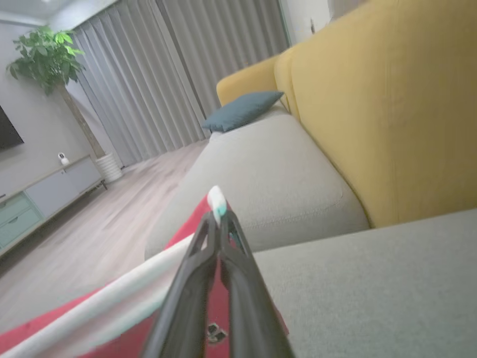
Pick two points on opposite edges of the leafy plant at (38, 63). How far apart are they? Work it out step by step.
Physical size ≈ 79.7 cm
Edges: (12, 76), (74, 46)
Apparent size = √((74 - 12)² + (76 - 46)²) = 69 px
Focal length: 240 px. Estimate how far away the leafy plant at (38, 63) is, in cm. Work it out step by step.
Depth = focal length · physical size / apparent size = 240 · 79.7 / 69 = 277.2 cm
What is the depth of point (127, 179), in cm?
322.1
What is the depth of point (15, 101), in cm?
264.8
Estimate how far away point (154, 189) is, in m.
2.359
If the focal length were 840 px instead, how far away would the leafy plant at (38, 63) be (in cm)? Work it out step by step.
Depth = focal length · physical size / apparent size = 840 · 79.7 / 69 = 970.3 cm
